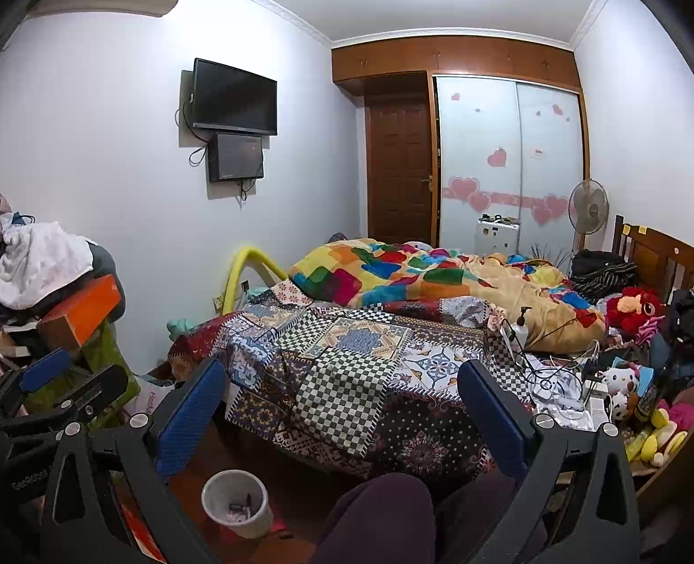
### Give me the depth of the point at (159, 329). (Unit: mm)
1177mm

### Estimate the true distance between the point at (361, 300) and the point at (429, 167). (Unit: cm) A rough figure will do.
247cm

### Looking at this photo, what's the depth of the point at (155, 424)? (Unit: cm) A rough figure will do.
7cm

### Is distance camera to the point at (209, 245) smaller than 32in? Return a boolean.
False

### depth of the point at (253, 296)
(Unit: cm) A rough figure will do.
123cm

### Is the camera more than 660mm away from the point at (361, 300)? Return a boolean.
True

